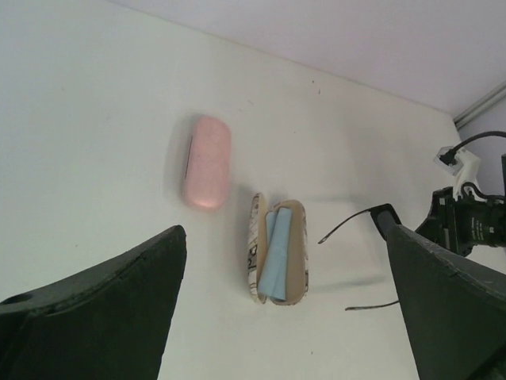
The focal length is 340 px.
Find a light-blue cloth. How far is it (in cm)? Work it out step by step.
Position in the image: (273, 275)
Edges: (271, 297), (278, 211)
Size in the image = √((278 - 271)² + (297 - 211)²) = 86 px
True size ≈ 12.9 cm
Distance from the camera = focal length · true size / size in the image = 340 · 12.9 / 86 = 51.0 cm
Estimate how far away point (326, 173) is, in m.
0.648
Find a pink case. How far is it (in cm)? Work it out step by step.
Position in the image: (208, 170)
Edges: (188, 160), (229, 167)
Size in the image = √((229 - 188)² + (167 - 160)²) = 42 px
True size ≈ 6.0 cm
Distance from the camera = focal length · true size / size in the image = 340 · 6.0 / 42 = 48.6 cm
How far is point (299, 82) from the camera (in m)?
0.733
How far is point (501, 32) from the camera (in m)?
0.743
